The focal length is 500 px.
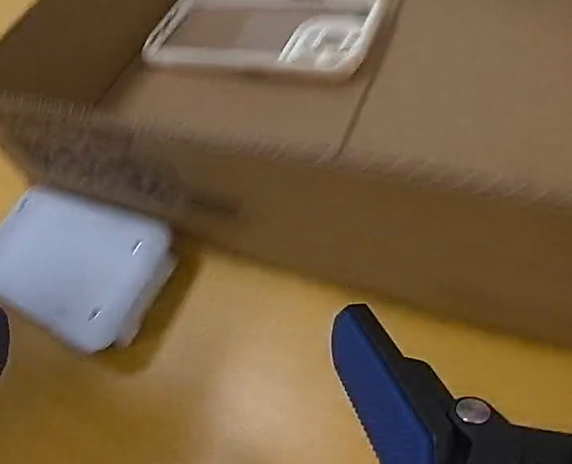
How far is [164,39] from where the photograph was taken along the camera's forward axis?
309mm

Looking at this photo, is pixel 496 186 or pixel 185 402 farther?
pixel 185 402

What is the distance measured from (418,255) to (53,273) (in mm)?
159

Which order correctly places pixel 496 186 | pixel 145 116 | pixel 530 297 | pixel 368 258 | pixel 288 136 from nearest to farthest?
1. pixel 496 186
2. pixel 530 297
3. pixel 368 258
4. pixel 288 136
5. pixel 145 116

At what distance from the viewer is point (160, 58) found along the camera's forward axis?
0.292 meters

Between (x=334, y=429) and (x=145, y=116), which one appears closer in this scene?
(x=334, y=429)

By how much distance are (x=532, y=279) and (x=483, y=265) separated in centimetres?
1.6

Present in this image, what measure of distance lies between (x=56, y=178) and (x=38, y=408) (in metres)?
0.115

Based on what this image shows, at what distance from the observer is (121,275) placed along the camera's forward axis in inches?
7.88

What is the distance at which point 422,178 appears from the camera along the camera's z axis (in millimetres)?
116

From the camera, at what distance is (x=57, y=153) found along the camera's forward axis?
0.199 meters

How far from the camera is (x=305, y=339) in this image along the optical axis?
7.63 inches

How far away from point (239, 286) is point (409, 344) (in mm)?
76

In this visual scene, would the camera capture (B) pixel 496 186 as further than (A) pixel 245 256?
No

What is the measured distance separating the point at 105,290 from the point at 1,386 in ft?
0.273

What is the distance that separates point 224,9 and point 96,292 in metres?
0.219

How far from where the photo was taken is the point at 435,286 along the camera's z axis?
0.162m

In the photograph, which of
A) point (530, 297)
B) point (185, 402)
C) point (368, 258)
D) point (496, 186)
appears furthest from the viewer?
point (185, 402)

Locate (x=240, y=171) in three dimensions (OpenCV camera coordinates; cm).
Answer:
(-1.4, -1.8, 14.8)

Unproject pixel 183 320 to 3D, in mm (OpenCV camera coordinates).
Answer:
(-43, 39, 210)

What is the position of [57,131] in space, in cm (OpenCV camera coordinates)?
(-8.9, -3.9, 17.8)

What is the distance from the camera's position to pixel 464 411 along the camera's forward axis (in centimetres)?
8.4

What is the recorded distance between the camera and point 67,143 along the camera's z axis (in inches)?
7.27
